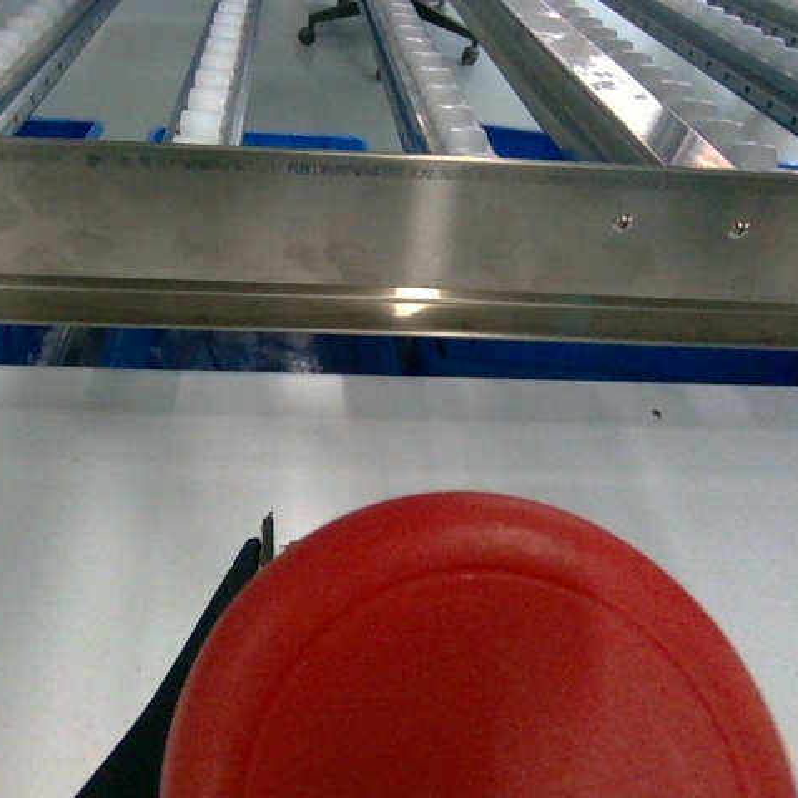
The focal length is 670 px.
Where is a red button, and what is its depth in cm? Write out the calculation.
Pixel: (479, 667)
Edge pixels: (203, 645), (732, 645)
Apparent size = 732 - 203 = 529 px
True size: about 5.4 cm
Depth = focal length * true size / apparent size = 670 * 5.4 / 529 = 6.8 cm
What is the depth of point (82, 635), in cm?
32.5
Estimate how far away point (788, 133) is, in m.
0.496
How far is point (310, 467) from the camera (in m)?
0.390
